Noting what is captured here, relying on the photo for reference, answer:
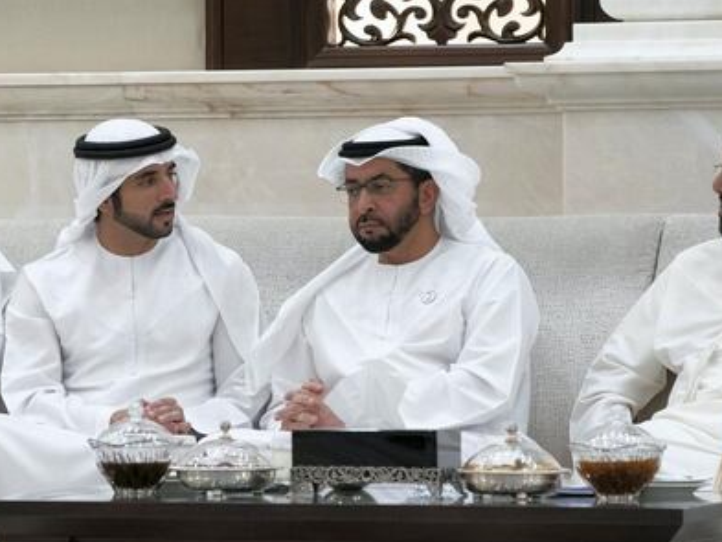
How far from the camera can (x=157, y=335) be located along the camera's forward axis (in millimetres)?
10104

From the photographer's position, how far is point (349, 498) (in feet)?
24.9

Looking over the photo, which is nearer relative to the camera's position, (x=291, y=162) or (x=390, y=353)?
(x=390, y=353)

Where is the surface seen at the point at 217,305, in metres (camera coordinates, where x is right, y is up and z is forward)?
(-0.34, -0.08, 10.09)

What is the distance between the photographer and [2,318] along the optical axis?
407 inches

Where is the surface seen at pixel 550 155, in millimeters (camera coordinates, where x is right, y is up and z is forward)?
(513, 314, 11621)

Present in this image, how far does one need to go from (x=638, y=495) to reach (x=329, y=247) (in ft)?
10.4

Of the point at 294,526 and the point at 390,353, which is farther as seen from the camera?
the point at 390,353

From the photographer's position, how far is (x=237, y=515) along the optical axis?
742cm

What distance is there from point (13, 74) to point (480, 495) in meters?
5.07

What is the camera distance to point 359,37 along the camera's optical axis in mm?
13044

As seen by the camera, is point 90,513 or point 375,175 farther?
point 375,175

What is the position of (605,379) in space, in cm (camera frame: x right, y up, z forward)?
(56, -25, 980)

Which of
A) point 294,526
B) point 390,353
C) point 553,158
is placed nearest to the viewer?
point 294,526

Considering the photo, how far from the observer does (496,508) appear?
7224 millimetres

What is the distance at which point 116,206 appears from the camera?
10.2 m

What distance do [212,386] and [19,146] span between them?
2.07m

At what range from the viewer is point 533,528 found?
7232 millimetres

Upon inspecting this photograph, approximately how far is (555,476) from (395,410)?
223 centimetres

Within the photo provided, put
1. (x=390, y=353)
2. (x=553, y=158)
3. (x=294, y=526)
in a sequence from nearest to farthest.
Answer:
(x=294, y=526), (x=390, y=353), (x=553, y=158)

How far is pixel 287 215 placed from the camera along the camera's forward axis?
11.7 meters

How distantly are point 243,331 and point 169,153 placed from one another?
47 cm

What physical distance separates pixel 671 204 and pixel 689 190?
0.06 metres
